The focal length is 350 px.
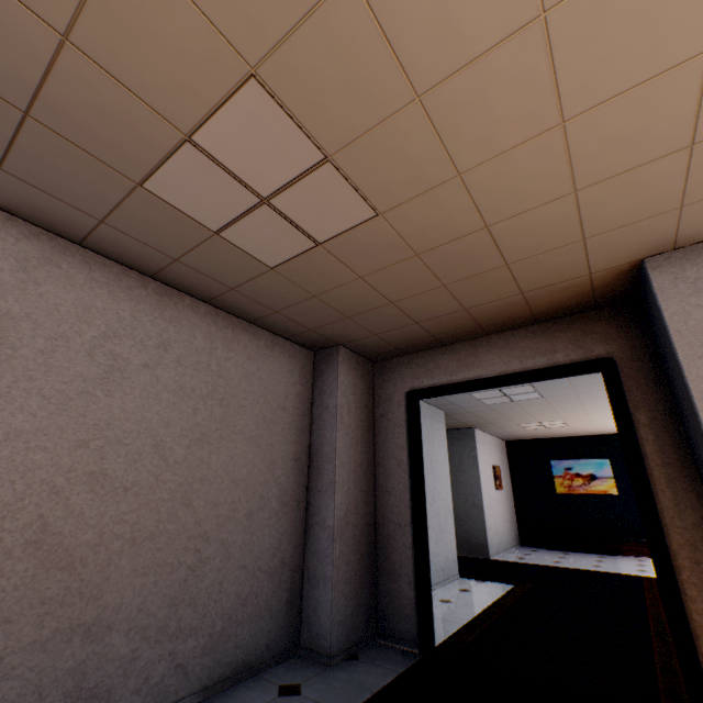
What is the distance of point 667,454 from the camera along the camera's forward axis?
272cm

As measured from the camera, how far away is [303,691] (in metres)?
2.64

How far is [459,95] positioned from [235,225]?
4.86 feet

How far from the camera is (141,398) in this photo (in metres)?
2.62

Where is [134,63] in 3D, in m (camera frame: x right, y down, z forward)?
(-0.88, -1.18, 1.43)

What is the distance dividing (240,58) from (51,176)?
135cm

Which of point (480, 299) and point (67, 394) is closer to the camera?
point (67, 394)

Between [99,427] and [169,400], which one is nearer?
[99,427]

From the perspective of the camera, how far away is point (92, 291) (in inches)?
99.0

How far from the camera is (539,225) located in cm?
228

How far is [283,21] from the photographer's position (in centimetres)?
130

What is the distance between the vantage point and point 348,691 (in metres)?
2.64

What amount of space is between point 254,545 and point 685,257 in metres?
4.03

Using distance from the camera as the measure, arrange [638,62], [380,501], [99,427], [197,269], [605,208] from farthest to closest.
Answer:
[380,501] → [197,269] → [99,427] → [605,208] → [638,62]

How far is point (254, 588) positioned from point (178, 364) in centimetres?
203

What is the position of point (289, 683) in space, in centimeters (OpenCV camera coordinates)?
(-48, 259, 274)

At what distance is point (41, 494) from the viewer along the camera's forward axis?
206 centimetres

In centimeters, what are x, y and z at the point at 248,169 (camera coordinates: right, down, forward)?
(-56, -98, 190)

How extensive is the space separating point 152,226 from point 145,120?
796mm

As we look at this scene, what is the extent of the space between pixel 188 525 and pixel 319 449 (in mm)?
1478

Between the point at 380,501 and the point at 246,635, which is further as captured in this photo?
the point at 380,501

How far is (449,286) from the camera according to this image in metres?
2.95

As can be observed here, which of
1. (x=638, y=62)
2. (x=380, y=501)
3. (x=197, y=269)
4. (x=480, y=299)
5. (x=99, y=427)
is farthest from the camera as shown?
(x=380, y=501)
